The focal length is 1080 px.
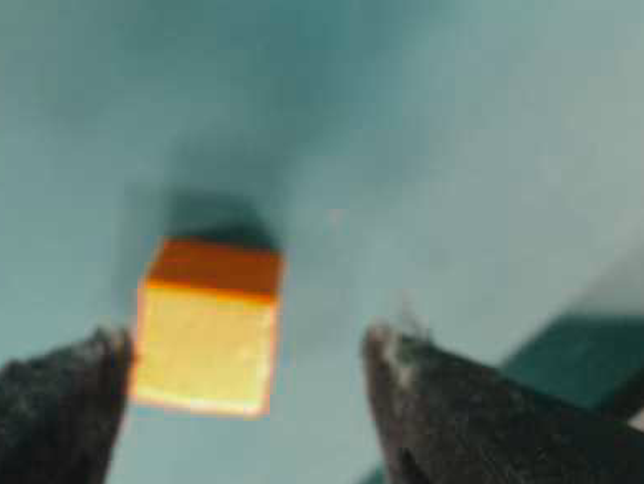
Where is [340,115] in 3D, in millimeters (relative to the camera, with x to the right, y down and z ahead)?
(4, -25, 217)

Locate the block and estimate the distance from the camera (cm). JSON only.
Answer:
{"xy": [207, 325], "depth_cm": 19.8}

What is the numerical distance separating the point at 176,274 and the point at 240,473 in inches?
2.54

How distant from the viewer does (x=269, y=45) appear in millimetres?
213

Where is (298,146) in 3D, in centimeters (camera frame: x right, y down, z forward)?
(-0.5, -1.9, 22.0)

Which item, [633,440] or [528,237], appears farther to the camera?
[528,237]

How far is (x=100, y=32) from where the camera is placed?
21.1cm

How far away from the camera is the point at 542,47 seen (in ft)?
0.699

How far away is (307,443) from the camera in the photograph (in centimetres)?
24.3

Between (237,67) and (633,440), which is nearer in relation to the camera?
(633,440)

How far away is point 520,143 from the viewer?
219 millimetres

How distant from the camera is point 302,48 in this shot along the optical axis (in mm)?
213

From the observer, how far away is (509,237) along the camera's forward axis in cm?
22.6

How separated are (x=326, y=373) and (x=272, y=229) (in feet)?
0.116

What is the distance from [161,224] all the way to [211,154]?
0.019 metres

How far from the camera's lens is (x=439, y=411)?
115mm

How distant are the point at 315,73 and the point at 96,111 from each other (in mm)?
45
